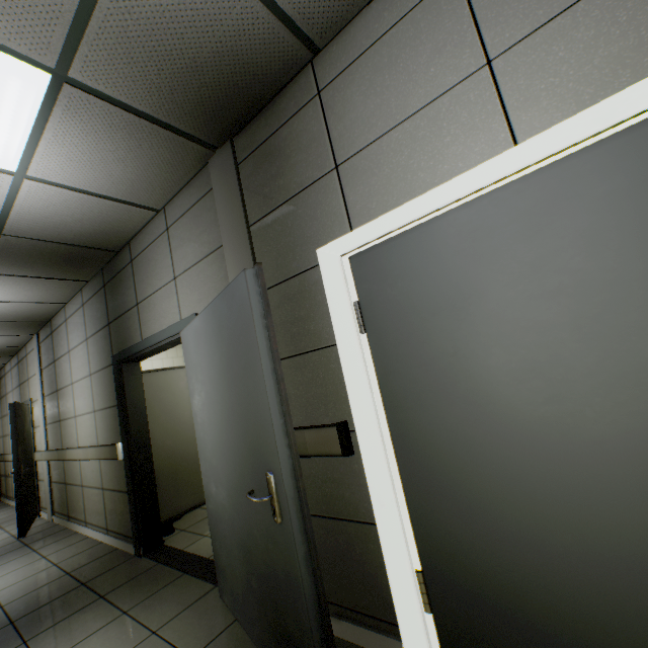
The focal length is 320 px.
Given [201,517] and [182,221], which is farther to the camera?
[201,517]

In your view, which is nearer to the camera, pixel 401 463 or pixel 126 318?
pixel 401 463

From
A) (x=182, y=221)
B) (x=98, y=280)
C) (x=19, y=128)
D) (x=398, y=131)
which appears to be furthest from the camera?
(x=98, y=280)

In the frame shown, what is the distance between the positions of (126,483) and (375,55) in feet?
14.9

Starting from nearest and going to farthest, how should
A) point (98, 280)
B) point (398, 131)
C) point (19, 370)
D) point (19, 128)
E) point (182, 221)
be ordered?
point (398, 131) → point (19, 128) → point (182, 221) → point (98, 280) → point (19, 370)

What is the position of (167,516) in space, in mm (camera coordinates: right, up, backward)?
(-1829, -2256, -3789)

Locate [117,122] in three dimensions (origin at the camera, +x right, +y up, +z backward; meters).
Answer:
(-1.31, 1.28, -2.05)

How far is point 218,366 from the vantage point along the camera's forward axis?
2.00 metres

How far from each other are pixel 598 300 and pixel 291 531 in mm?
1514

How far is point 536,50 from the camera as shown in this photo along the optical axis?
1.26 meters

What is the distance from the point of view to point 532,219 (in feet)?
4.16

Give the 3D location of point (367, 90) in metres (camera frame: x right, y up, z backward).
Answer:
(0.23, 1.24, -1.72)

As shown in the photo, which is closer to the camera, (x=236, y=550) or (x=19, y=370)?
(x=236, y=550)

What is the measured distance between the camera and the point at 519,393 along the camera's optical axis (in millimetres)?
1300

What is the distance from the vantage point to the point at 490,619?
138 cm

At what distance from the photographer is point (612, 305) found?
1127mm

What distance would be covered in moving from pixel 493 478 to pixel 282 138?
2.22 metres

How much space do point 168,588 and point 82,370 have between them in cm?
318

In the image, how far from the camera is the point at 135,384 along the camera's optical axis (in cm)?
375

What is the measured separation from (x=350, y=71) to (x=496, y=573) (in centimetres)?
254

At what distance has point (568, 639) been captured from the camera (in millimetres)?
1215

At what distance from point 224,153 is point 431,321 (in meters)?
2.01

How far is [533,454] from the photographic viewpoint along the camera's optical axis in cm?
128
